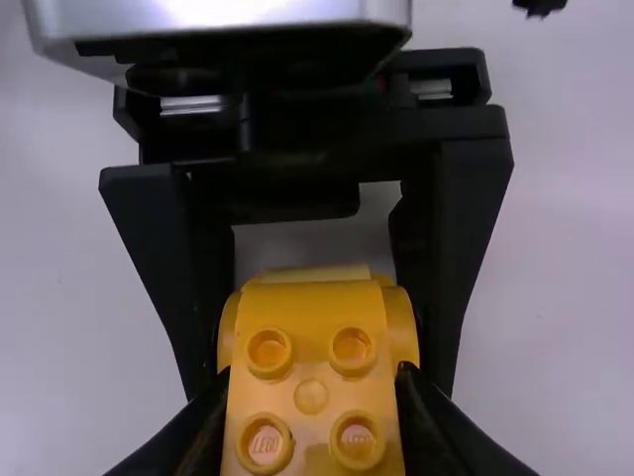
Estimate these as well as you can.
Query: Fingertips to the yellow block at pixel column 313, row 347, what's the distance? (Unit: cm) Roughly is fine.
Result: roughly 2 cm
